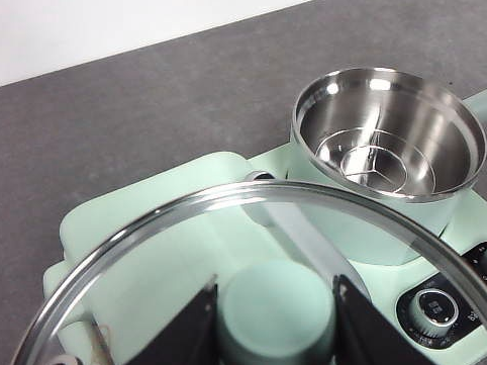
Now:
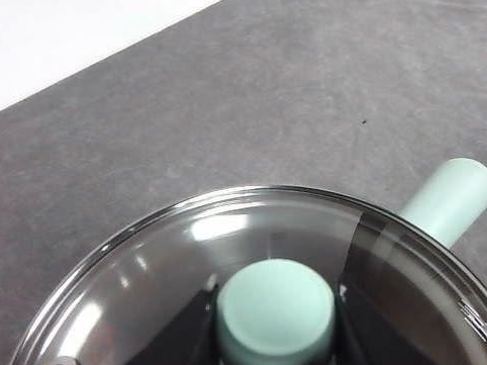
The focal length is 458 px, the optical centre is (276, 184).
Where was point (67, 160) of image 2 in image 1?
[256, 63]
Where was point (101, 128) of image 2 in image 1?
[277, 50]
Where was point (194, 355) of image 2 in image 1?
on the gripper
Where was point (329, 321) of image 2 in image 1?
moved
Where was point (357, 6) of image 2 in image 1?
[467, 8]
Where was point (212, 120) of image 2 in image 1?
[347, 60]
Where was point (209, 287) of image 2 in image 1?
on the gripper
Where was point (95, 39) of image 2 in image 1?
out of view
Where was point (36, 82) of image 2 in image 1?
[240, 13]
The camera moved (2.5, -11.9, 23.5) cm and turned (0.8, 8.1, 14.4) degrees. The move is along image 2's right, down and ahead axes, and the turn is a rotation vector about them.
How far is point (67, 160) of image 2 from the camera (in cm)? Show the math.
Match in image 1: (256, 63)
Lens distortion: small
Corrected for the turn = (256, 63) rotated by (-0.8, -8.1, -14.4) degrees = (162, 84)
Disparity in x = 162 - 67 = 95 px
Pixels from centre = 162 - 276 = -114 px
Depth = (focal length * move right - pixels from centre * move ahead) / disparity = (458 * 2.5 - (-114) * 23.5) / 95 = (1145 - (-2679)) / 95 = 3824 / 95 = 40.3 cm
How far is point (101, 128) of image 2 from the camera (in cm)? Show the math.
Match in image 1: (277, 50)
Lens distortion: small
Corrected for the turn = (277, 50) rotated by (-0.8, -8.1, -14.4) degrees = (180, 67)
Disparity in x = 180 - 101 = 79 px
Pixels from centre = 180 - 276 = -96 px
Depth = (focal length * move right - pixels from centre * move ahead) / disparity = (458 * 2.5 - (-96) * 23.5) / 79 = (1145 - (-2256)) / 79 = 3401 / 79 = 43.1 cm
